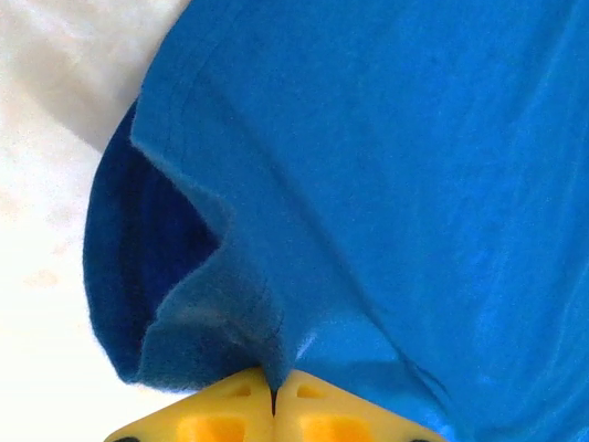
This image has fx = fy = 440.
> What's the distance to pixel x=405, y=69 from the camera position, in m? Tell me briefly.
Approximately 0.241 metres.
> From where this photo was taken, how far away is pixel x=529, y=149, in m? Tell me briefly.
Looks like 0.316 metres.
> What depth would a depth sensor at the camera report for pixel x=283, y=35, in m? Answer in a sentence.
Pixel x=283, y=35 sits about 0.198 metres away.
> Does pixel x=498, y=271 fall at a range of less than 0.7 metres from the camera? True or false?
true
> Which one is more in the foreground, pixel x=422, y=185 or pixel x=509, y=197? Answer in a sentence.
That's pixel x=422, y=185.
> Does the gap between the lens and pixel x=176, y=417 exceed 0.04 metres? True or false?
true
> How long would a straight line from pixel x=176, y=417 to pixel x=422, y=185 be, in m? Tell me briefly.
Approximately 0.221 metres.
